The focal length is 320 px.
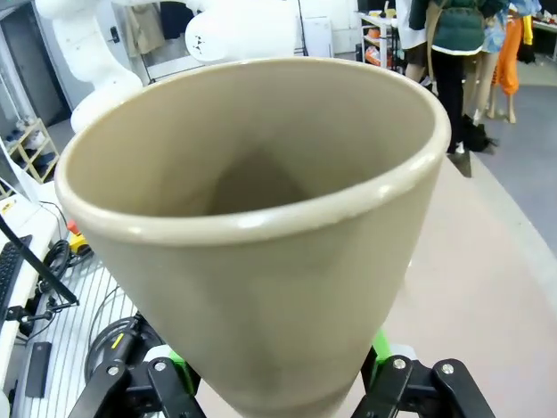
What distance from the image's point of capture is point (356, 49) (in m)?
3.450

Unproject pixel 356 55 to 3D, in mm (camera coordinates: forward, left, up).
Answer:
(3436, -919, 1811)

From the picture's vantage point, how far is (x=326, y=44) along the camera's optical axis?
352.0cm

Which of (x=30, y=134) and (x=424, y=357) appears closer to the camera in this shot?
(x=424, y=357)

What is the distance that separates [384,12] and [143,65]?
2.785 meters

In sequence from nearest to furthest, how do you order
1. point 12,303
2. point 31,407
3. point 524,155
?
point 31,407 → point 12,303 → point 524,155

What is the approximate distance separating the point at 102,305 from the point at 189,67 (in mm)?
3662

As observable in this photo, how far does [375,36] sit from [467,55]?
1337mm

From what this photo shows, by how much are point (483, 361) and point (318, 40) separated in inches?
151.97

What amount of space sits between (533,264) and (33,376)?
2057mm

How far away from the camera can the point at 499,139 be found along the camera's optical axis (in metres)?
2.058

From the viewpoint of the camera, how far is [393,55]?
8.220 feet

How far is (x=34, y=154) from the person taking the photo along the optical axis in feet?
8.009

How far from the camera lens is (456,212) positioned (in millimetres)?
548

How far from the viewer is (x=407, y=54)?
78.65 inches

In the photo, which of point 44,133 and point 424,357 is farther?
point 44,133

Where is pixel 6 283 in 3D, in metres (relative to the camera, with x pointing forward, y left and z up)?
(0.667, 0.778, -0.205)

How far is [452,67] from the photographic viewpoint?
1539 millimetres

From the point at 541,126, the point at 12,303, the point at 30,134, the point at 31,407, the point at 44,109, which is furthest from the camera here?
the point at 44,109

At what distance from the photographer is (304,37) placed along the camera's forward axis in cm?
346.9

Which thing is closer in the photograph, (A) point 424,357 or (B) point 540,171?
(A) point 424,357

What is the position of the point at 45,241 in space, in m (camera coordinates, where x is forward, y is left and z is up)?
(0.805, 0.717, -0.092)

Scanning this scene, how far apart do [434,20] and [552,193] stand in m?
1.344
